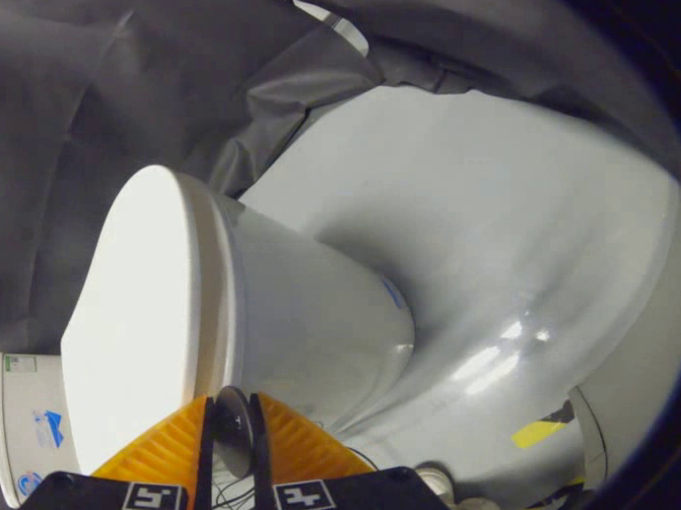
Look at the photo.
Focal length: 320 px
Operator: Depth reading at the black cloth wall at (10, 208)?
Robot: 0.474 m
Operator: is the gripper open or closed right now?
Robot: It looks closed or nearly closed, with the fingers close together around a dark rounded piece.
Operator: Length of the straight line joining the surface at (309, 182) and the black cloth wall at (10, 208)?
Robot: 0.801 m
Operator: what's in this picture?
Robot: A wrist camera view of a white toilet with its lid down on a shiny light grey floor, with dark fabric hung behind it and orange gripper fingers at the bottom edge.
